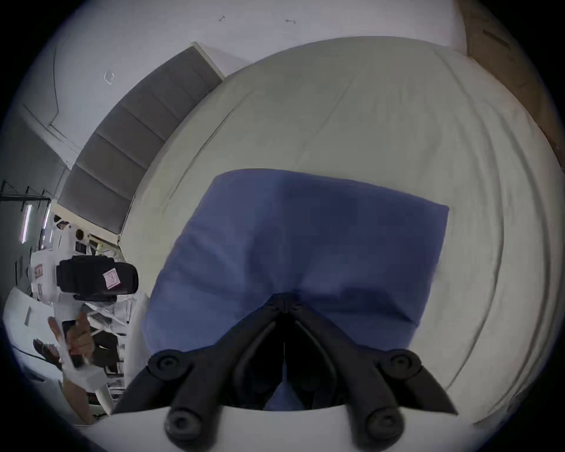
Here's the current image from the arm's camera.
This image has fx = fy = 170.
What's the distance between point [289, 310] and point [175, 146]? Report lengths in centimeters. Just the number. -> 59.1
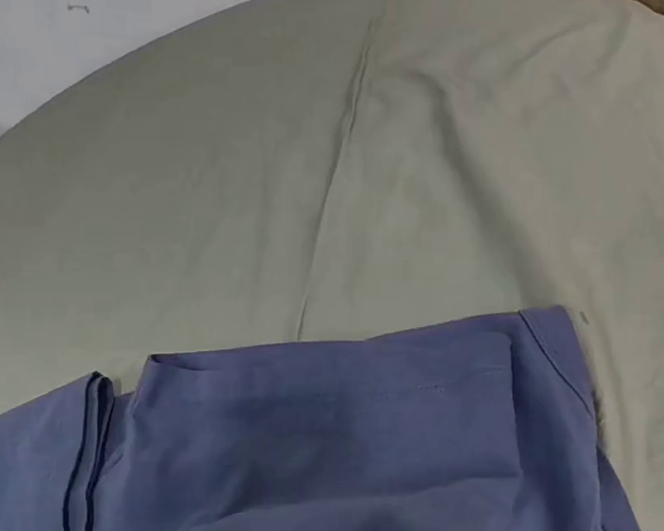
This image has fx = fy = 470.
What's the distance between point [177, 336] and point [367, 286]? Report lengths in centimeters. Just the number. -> 11.0
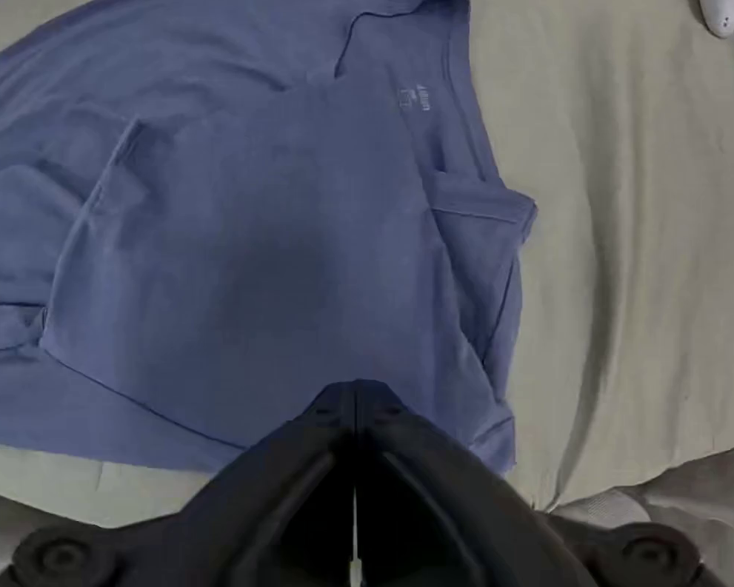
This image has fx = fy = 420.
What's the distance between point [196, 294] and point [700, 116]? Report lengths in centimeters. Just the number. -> 31.0
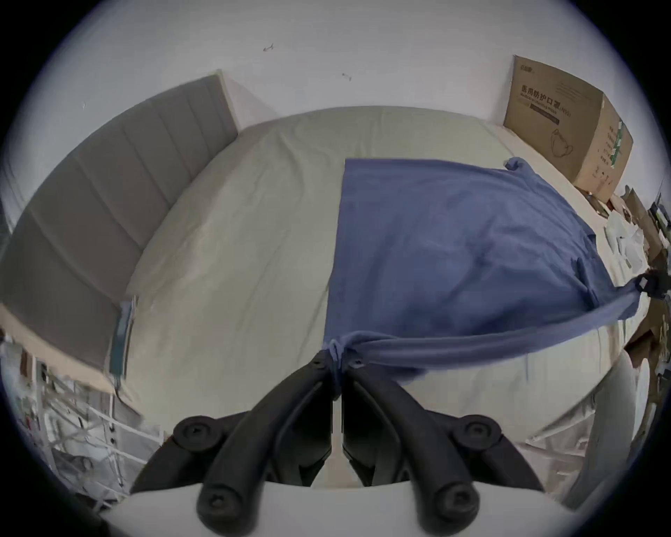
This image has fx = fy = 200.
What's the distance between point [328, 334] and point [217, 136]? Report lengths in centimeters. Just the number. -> 90.0
